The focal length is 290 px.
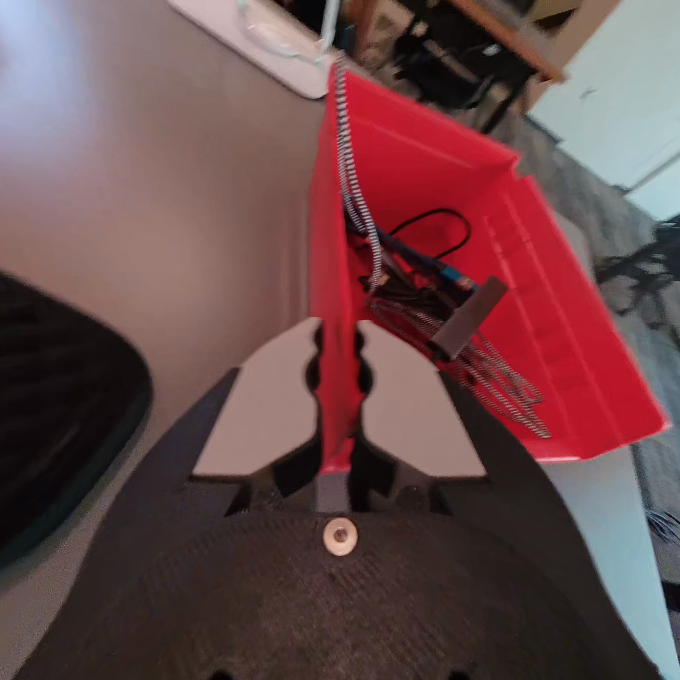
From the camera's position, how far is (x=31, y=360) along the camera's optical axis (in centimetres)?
14.1

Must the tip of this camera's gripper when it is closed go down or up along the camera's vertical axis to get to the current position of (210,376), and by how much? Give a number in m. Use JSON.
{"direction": "down", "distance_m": 0.032}

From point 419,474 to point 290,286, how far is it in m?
0.205

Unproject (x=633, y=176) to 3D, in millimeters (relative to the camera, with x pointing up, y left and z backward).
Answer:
(2022, -3635, -3530)

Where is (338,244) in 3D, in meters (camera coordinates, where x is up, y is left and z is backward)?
(0.049, 0.001, -0.147)

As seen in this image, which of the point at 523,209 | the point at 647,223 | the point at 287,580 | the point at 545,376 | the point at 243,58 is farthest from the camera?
the point at 647,223

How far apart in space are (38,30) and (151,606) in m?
0.467

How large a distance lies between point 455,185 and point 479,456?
31.8 centimetres

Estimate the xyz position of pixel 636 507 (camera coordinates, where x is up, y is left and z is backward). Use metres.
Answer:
(-0.165, -0.292, -0.282)

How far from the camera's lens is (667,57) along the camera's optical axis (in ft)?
9.172

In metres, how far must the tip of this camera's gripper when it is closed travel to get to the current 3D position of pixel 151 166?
0.236

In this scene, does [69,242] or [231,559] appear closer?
[231,559]

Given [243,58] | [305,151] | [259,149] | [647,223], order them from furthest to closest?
[647,223] > [243,58] > [305,151] > [259,149]

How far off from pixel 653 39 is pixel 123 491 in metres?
5.019

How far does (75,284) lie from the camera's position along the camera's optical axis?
18.2cm

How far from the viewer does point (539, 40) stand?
1.323 meters

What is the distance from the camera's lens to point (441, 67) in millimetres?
1447

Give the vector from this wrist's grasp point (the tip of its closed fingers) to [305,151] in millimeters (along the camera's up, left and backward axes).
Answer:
(216, 41, -195)

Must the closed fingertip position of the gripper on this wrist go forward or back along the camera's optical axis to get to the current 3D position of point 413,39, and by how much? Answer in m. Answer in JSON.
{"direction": "forward", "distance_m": 1.362}

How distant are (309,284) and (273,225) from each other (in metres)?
0.071

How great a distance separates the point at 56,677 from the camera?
0.124ft

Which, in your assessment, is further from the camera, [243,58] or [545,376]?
[243,58]

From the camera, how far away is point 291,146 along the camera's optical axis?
334 millimetres

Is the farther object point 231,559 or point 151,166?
point 151,166

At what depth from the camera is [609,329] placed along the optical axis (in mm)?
206

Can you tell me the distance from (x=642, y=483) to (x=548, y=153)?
3531mm

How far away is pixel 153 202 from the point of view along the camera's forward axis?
230 millimetres
